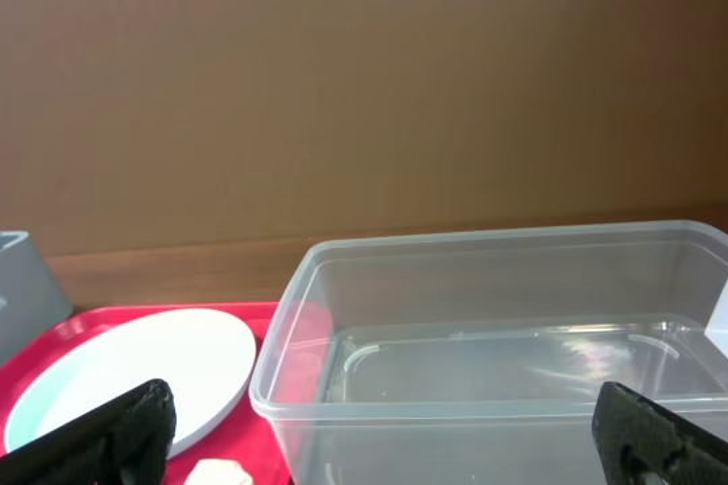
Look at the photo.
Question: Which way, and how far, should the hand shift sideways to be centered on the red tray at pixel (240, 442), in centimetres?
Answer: Looks like 10.4 centimetres left.

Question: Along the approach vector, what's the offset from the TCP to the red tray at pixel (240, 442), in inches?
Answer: Around 5.9 inches to go.

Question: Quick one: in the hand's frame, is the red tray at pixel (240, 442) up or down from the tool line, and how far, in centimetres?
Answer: Go 18.9 centimetres down.

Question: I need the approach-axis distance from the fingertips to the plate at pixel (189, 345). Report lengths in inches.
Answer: 9.9 inches ahead.

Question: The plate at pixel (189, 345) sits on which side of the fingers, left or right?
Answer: Pretty sure it's left.

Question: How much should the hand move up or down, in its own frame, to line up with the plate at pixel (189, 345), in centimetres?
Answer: It's 18.3 centimetres down in the gripper's frame.

